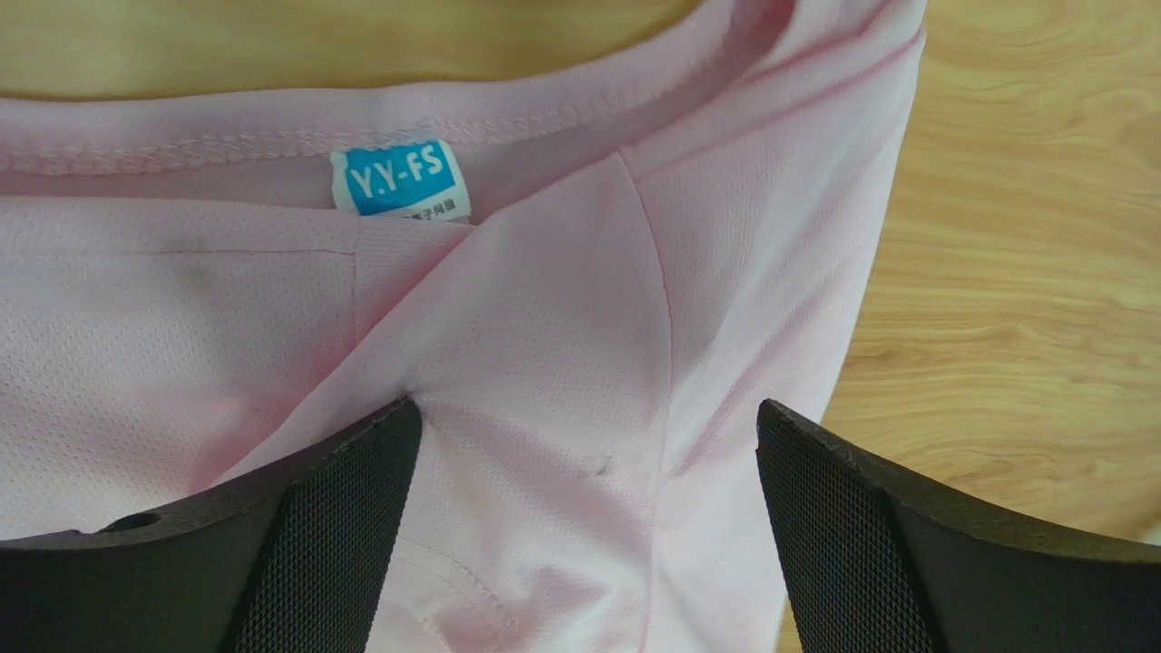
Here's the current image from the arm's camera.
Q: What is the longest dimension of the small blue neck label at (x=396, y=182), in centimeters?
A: Physically, the small blue neck label at (x=396, y=182) is about 2.6 centimeters in length.
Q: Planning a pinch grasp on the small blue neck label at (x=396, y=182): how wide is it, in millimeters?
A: The width across the small blue neck label at (x=396, y=182) works out to 14 millimeters.
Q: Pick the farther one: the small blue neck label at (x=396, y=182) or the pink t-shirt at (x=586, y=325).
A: In terms of distance to the camera, between the small blue neck label at (x=396, y=182) and the pink t-shirt at (x=586, y=325) the larger belongs to the pink t-shirt.
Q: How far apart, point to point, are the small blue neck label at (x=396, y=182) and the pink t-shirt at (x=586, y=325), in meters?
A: The Euclidean distance from the small blue neck label at (x=396, y=182) to the pink t-shirt at (x=586, y=325) measures 0.056 meters.
